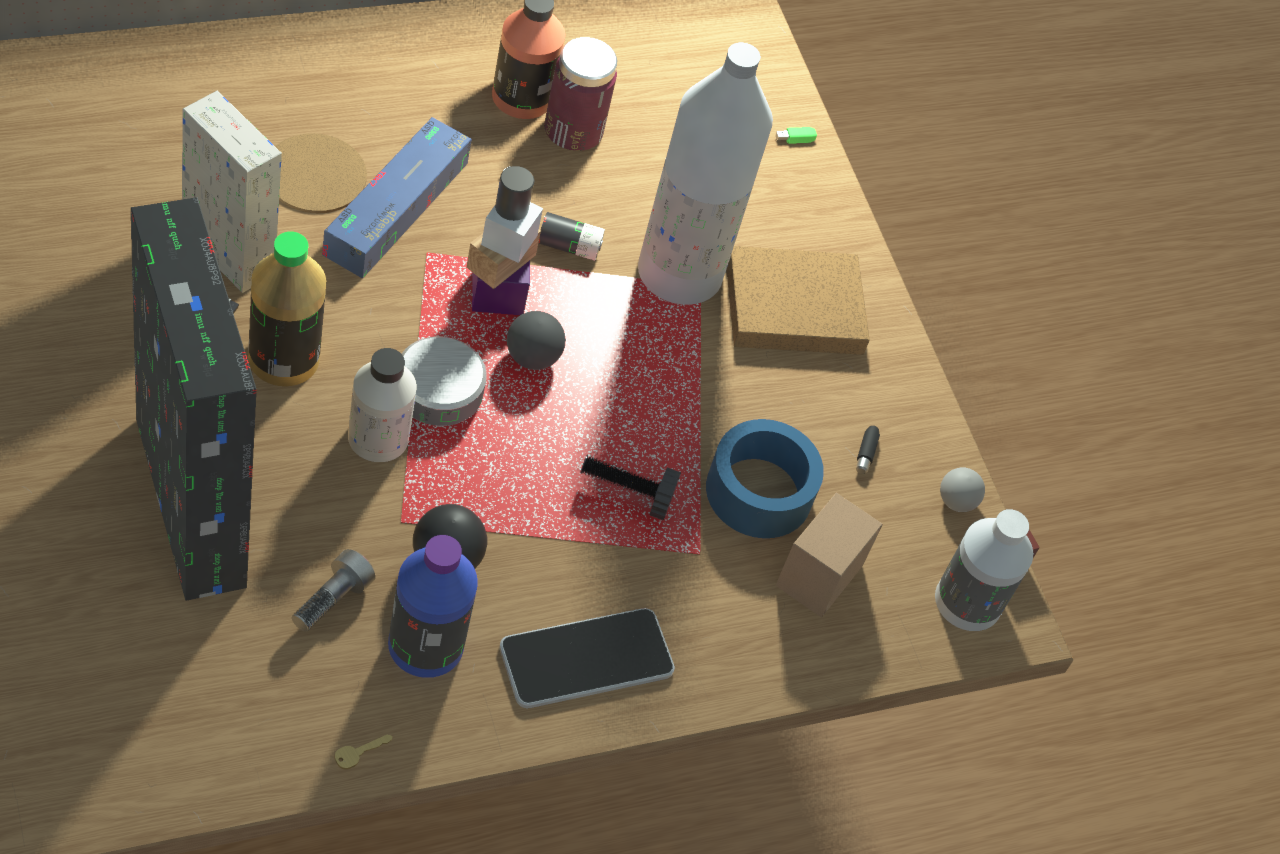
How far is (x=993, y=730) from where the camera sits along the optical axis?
3003 millimetres

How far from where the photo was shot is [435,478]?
6.692 feet

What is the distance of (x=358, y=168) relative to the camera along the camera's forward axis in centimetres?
223.4

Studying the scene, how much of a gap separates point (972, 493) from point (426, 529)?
0.526m

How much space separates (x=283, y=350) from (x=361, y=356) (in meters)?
0.102

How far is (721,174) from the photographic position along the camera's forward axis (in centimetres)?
204.9

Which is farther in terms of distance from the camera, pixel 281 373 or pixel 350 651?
pixel 281 373

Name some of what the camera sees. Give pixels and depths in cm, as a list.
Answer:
- block (511, 233): 206.2 cm
- bolt (342, 581): 192.9 cm

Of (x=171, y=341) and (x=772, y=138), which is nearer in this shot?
(x=171, y=341)

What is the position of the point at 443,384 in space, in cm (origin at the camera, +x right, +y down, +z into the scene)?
(-18.4, -4.0, 205.9)

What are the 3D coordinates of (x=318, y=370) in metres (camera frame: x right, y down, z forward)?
(-0.305, -0.054, 2.088)

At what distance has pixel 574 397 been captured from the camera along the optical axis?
2120mm

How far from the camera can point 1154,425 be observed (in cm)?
335.9

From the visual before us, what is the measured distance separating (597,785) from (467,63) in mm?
1000

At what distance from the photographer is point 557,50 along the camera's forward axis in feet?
7.383

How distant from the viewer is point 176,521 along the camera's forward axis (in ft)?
6.160

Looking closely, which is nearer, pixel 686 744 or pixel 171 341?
pixel 171 341

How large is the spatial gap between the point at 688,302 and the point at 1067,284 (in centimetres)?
143.7
